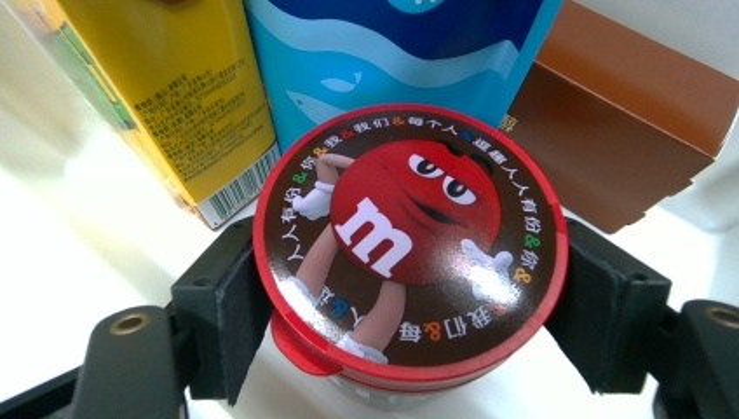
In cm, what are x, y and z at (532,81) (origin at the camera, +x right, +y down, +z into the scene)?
(6.0, -4.7, 13.8)

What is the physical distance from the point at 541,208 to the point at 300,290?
5.0 centimetres

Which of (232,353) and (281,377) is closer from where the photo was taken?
(232,353)

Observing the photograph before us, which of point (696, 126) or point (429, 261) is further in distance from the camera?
point (696, 126)

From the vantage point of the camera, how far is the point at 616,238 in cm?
17.0

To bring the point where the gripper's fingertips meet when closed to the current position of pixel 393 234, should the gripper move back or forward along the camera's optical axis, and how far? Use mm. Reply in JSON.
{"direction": "back", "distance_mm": 40}

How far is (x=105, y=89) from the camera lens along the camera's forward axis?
0.102 meters

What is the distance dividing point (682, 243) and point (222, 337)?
0.196 meters

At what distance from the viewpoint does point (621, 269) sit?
2.72 inches

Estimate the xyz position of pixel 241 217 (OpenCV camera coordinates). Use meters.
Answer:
(-0.055, 0.003, 0.163)

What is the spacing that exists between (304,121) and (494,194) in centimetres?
7.7

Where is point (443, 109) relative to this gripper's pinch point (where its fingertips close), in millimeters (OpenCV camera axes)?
(8, -30, -25)

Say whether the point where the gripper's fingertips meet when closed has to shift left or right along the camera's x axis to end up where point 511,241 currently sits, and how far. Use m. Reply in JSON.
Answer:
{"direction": "right", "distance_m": 0.019}

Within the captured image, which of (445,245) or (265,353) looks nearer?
(445,245)

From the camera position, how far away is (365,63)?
10.1 cm

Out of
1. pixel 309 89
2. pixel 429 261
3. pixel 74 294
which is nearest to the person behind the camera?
pixel 429 261

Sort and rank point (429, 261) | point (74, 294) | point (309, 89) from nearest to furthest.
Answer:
point (429, 261)
point (309, 89)
point (74, 294)

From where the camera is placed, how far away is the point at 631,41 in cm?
14.4

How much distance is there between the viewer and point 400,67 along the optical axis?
0.098 meters

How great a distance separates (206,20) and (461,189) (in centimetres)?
7.8

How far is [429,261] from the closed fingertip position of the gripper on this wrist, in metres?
0.042

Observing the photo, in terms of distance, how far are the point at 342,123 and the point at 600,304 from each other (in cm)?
6.4

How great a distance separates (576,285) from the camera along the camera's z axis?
0.079 m

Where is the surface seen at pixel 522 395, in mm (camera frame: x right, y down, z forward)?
(56, 68, 139)

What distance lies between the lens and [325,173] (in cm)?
7.9

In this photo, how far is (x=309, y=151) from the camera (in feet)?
0.269

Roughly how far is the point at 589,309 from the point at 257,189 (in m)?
0.130
